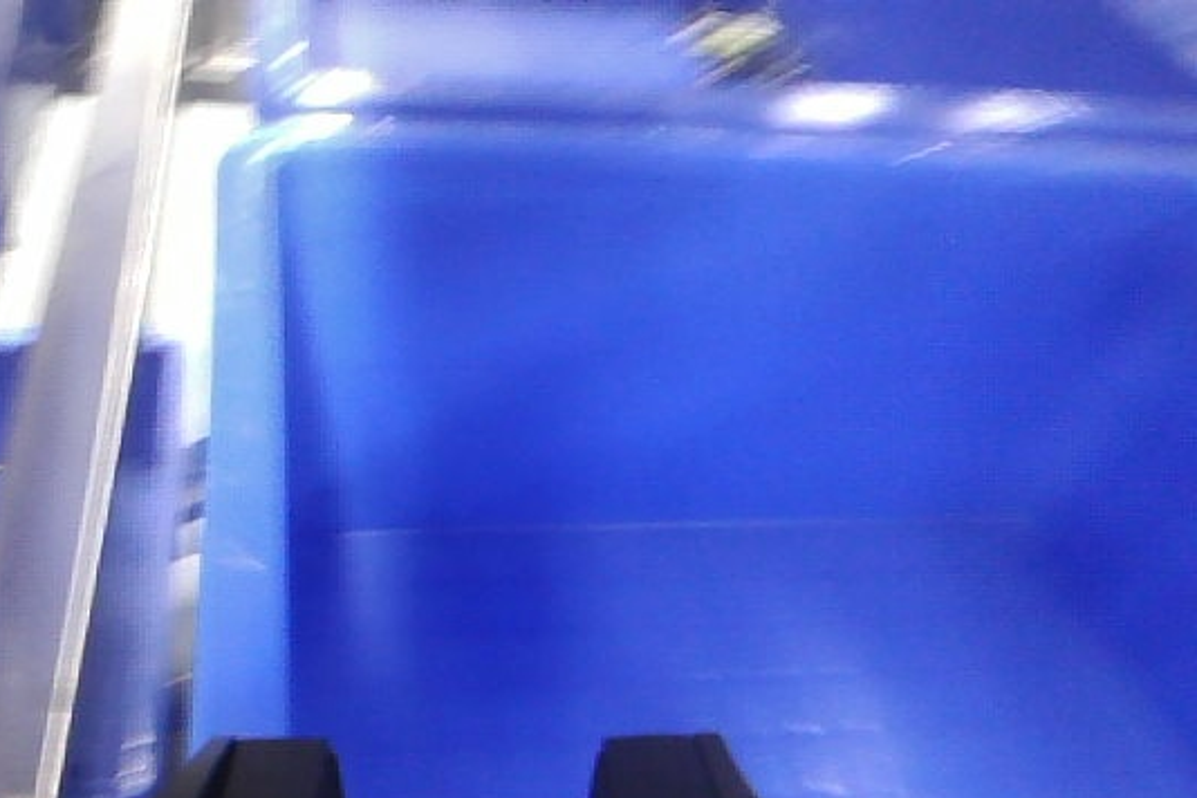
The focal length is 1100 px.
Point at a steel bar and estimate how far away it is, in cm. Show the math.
Location: (54, 561)
Endpoints: (4, 479), (111, 501)
Span in pixels = √((111 - 4)² + (501 - 479)²) = 109 px
Actual span ≈ 4.1 cm
Distance = focal length × actual span / span in pixels = 1100 × 4.1 / 109 = 41.4 cm
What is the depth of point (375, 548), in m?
0.438
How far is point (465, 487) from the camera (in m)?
0.430
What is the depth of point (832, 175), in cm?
34.5
